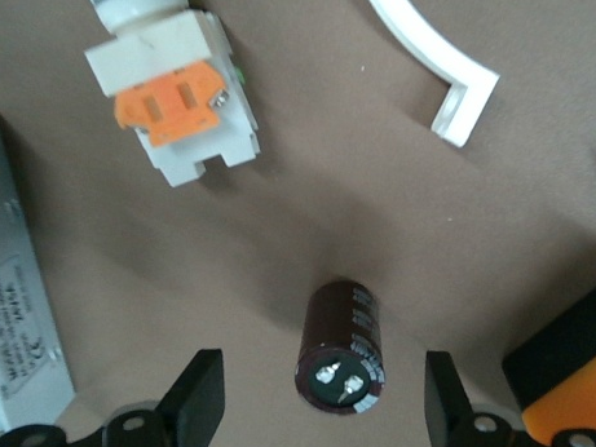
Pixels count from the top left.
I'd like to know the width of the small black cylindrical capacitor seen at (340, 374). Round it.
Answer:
3 cm.
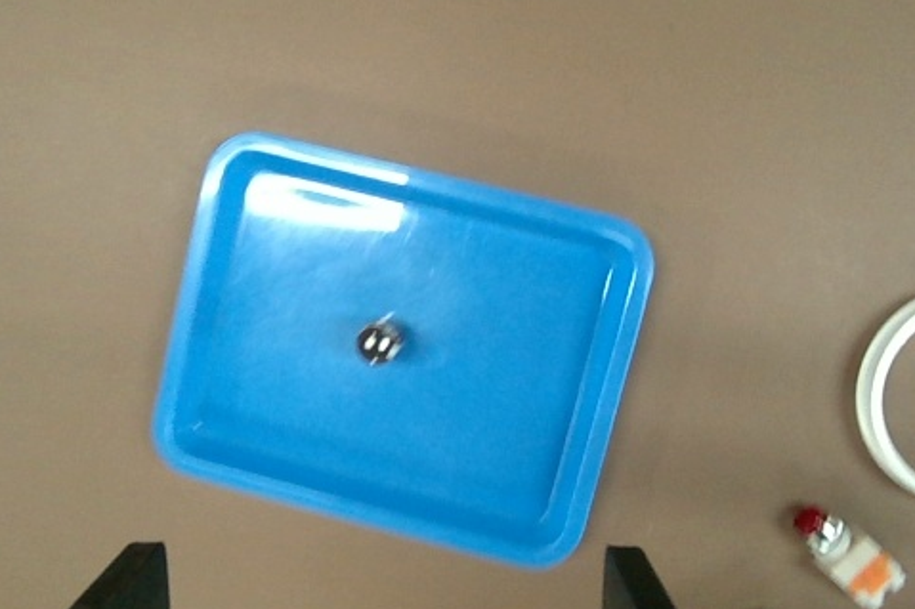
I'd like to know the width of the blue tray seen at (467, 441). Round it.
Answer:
33 cm.
